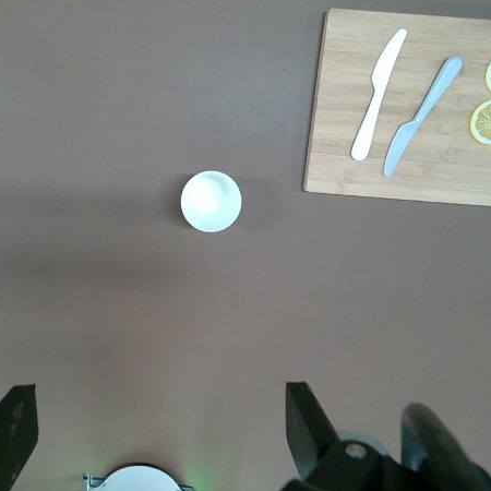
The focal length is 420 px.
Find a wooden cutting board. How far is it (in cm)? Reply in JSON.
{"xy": [444, 166], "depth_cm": 58.3}
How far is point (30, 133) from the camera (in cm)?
59.3
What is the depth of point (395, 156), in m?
0.580
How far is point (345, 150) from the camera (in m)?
0.580
